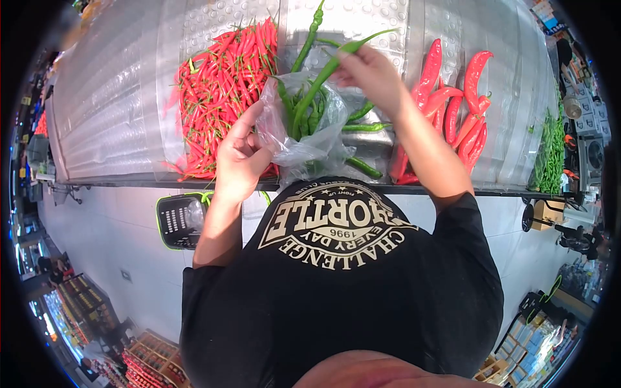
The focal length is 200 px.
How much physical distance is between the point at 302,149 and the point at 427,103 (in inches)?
13.01

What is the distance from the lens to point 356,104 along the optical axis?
458mm

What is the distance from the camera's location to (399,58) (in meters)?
0.38

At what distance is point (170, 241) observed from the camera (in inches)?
42.96

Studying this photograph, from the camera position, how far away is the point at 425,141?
26.3cm

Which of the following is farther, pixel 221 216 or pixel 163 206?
pixel 163 206

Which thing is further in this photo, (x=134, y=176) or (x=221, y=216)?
(x=134, y=176)

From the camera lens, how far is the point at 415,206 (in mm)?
1383

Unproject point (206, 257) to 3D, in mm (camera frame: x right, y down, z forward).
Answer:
(-193, 120, 314)

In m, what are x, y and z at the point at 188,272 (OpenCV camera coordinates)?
(-0.244, 0.159, 0.315)

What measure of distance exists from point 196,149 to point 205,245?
31.5 cm

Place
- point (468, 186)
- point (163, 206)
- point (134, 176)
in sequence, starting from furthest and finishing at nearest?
1. point (163, 206)
2. point (134, 176)
3. point (468, 186)

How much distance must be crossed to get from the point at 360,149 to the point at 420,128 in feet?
0.89

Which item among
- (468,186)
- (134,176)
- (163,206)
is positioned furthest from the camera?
(163,206)

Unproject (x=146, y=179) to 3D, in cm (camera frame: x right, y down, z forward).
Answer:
(-65.4, -5.0, 58.4)

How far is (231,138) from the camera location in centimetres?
25.8

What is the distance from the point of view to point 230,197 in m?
0.28

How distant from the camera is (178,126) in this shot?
475mm

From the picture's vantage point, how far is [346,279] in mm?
193

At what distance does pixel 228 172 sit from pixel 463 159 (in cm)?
59.0

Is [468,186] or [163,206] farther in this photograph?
[163,206]

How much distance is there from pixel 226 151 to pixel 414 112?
0.28 meters

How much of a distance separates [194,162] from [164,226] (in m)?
0.99
